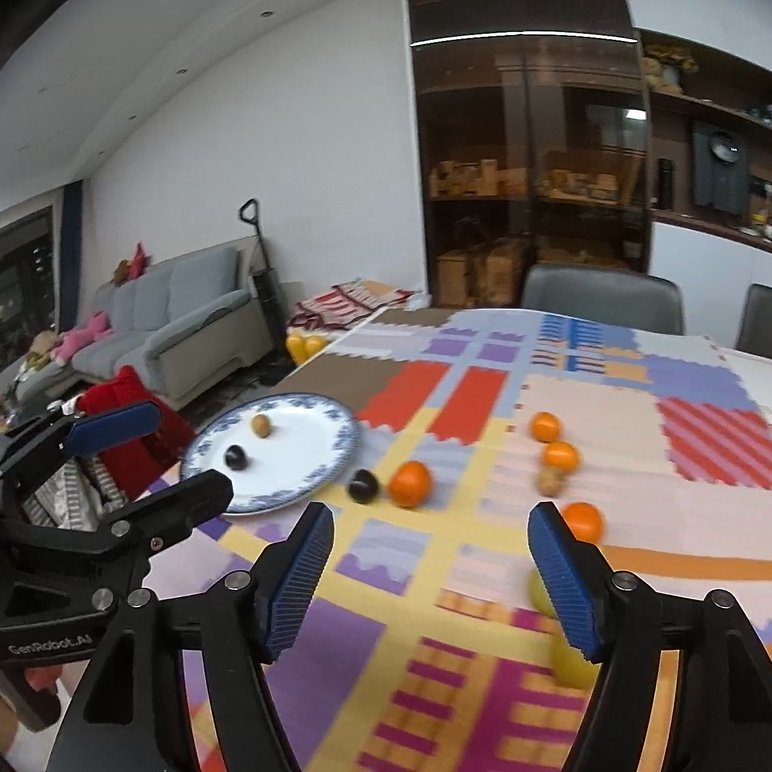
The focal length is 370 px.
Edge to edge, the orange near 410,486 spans 3.4 centimeters.
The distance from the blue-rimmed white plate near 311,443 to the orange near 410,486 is 15.4 centimeters.
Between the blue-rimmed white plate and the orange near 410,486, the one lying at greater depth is the blue-rimmed white plate.
